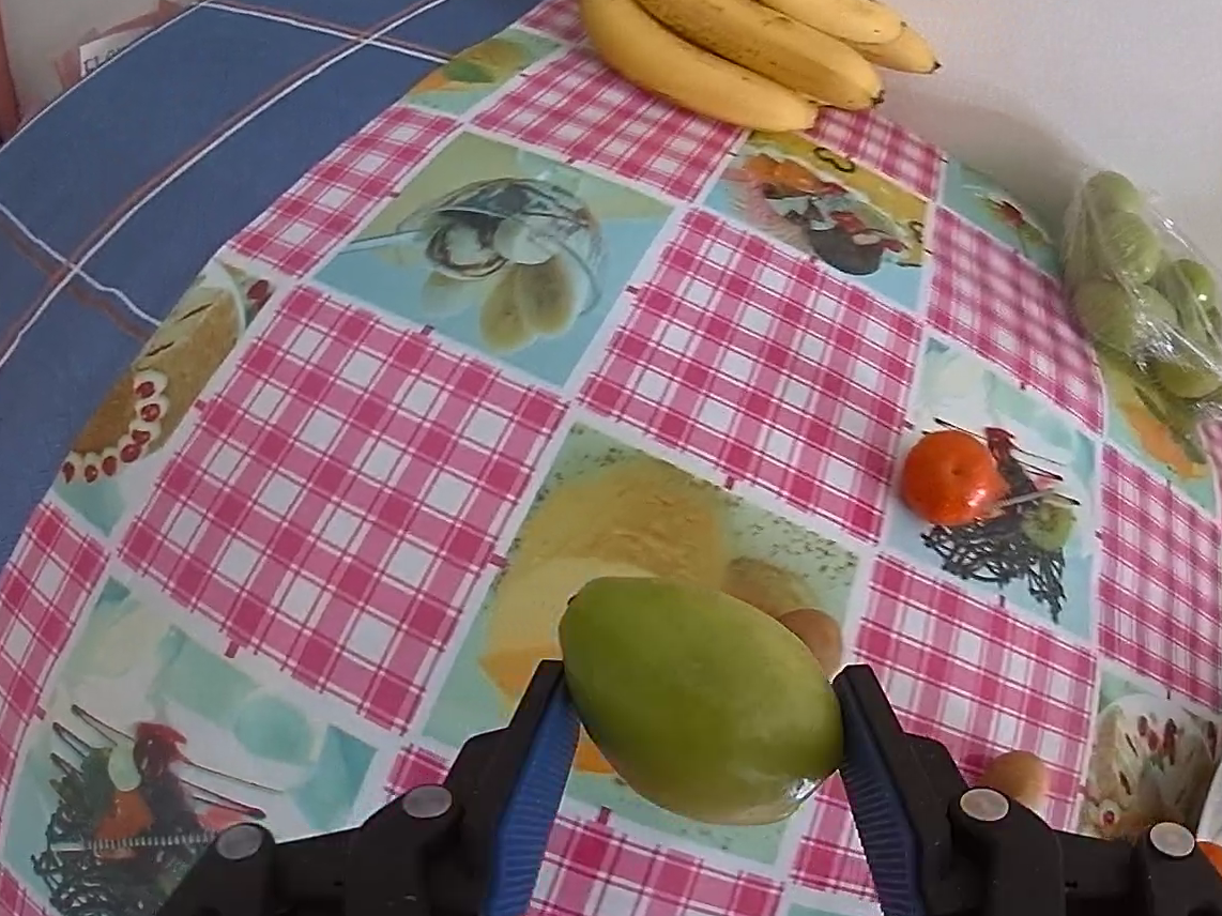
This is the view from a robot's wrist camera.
Q1. Leaving out the nearer of the tangerine located at 950,477 and the green fruit located at 706,704 to the camera, is the tangerine located at 950,477 the one left?
A1. Yes.

Q2. If I put my fingers on the left side of the tangerine located at 950,477, from the camera's view, are they between the tangerine located at 950,477 and the green fruit located at 706,704?
A2. Yes.

Q3. Towing the green fruit located at 706,704 and the tangerine located at 950,477 away from the lens together, is the tangerine located at 950,477 the trailing one?
A3. No.

Q4. If you cropped inward from the left edge of this photo, which would be cut off first, the tangerine located at 950,477 or the green fruit located at 706,704?
A4. The green fruit.

